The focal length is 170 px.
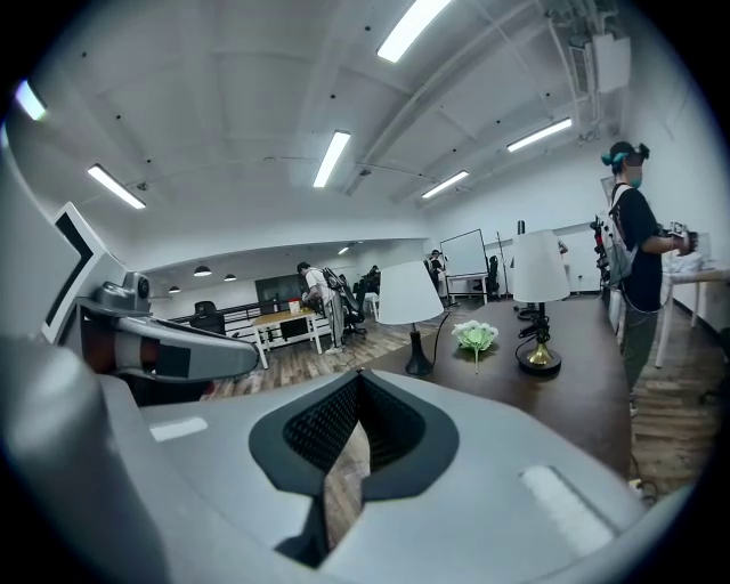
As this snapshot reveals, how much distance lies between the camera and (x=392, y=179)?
364.7 cm

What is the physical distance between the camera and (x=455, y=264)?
362.0 cm

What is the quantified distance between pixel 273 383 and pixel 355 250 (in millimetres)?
4676

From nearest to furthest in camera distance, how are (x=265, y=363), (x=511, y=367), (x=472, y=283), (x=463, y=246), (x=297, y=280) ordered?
(x=511, y=367)
(x=265, y=363)
(x=463, y=246)
(x=472, y=283)
(x=297, y=280)

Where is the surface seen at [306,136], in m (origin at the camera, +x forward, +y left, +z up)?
(2.077, 0.897, 2.366)

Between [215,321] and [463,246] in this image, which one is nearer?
[215,321]

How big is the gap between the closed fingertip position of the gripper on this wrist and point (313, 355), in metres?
2.824

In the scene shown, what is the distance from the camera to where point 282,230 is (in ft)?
10.788

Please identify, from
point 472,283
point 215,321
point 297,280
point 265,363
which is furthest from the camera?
point 297,280

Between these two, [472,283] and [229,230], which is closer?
[229,230]

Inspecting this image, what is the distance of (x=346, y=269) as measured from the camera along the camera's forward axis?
5.605m

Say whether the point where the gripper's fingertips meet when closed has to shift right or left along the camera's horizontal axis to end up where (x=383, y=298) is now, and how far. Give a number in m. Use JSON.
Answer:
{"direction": "right", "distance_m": 0.069}

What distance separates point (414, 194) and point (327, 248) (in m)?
3.066

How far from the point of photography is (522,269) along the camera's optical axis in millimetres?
346

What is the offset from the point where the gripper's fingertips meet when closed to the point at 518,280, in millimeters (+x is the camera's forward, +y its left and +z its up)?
(261, -416, 77)

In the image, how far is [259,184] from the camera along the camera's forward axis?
115.40 inches

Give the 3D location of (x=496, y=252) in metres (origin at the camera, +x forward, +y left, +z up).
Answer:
(3.487, -3.168, 0.868)

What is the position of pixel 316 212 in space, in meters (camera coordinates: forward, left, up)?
(3.619, 1.072, 1.715)

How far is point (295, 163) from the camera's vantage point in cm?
265.2

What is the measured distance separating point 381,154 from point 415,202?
2.705 meters

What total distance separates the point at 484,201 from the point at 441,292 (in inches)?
109.30

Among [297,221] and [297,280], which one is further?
[297,280]

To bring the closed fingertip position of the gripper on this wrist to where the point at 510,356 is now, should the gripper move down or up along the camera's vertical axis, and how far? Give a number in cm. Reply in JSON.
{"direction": "down", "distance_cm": 16.8}

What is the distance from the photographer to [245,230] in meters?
2.951

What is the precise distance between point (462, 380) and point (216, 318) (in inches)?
101.10

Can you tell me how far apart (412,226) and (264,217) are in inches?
155.27

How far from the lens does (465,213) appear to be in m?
3.918
